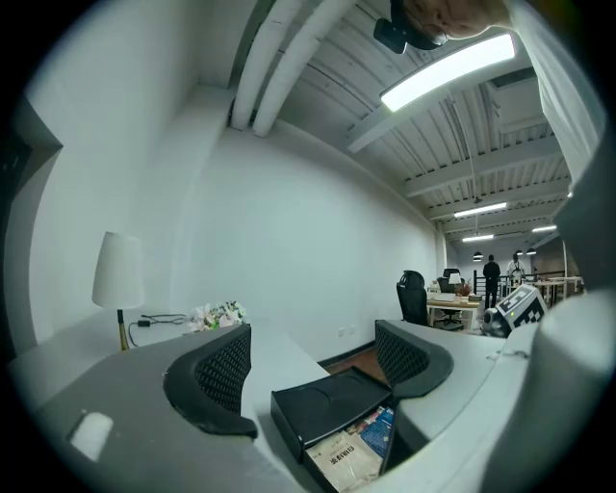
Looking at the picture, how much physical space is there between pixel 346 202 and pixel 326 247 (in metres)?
0.636

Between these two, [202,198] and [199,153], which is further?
[202,198]

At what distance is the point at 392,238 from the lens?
2.119m

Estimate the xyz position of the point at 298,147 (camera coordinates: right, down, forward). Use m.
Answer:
(-0.118, -1.077, 1.384)

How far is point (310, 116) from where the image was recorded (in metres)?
1.358

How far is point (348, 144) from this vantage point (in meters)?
1.535

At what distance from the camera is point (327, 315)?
140.0cm

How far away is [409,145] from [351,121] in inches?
37.09

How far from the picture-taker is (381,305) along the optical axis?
1871 millimetres

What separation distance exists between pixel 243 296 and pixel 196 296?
353 millimetres

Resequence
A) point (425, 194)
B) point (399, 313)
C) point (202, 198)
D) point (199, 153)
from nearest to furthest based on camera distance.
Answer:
point (199, 153) < point (202, 198) < point (399, 313) < point (425, 194)

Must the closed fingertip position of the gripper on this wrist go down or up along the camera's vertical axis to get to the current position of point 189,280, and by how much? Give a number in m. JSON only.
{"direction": "down", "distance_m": 0.184}

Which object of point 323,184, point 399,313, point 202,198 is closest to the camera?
point 202,198

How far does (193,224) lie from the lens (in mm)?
893

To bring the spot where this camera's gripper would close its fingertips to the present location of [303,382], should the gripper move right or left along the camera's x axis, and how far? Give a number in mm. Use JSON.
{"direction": "left", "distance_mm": 27}

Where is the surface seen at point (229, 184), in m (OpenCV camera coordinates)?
(-0.653, -0.514, 1.040)

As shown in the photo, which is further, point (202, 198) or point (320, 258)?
point (320, 258)

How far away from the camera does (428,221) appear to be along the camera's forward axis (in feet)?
10.245

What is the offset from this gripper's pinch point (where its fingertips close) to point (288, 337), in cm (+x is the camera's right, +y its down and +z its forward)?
(-11.6, 39.8, 54.5)

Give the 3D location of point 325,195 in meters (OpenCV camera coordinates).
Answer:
(0.172, -0.556, 1.507)

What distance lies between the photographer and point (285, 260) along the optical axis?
4.048ft

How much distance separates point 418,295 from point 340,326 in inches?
34.25

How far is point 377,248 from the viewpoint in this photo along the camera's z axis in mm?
1898

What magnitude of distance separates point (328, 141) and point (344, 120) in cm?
34.4

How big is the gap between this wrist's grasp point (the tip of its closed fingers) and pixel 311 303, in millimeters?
1303

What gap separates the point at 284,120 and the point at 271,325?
1811mm

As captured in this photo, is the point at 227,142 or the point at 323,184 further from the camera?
the point at 323,184
